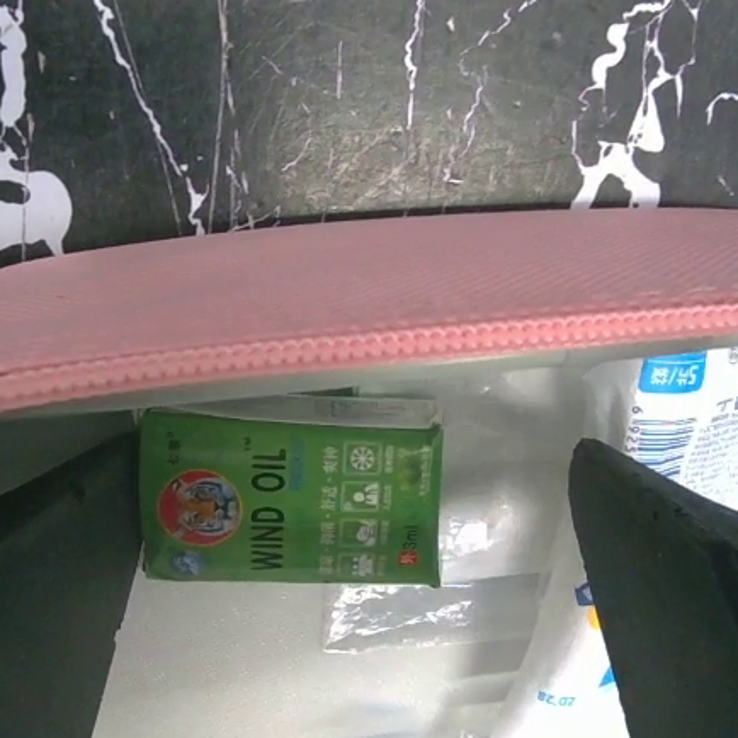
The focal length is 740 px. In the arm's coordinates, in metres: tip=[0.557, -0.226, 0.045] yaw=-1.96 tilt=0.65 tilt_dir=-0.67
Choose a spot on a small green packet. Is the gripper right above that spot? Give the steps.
Small green packet: pixel (289, 480)
Spot straight below the gripper: (357, 455)
Offset right in the picture ≈ -0.014 m
Offset up in the picture ≈ 0.001 m
Picture right, in the arm's axes = (cos(yaw), sin(yaw)) = (cos(-1.96), sin(-1.96)) = (-0.379, -0.925)
Picture up, in the arm's axes = (-sin(yaw), cos(yaw)) = (0.925, -0.379)
Move = offset right · picture right + offset up · picture up = -0.014 · (-0.379, -0.925) + 0.001 · (0.925, -0.379) = (0.006, 0.013) m
Goal = tip + move = (0.557, -0.226) + (0.006, 0.013) = (0.563, -0.213) m
Distance to move = √(0.006² + 0.013²) = 0.014 m
Lined up (within 0.02 m)? 0.014 < 0.02, so yes
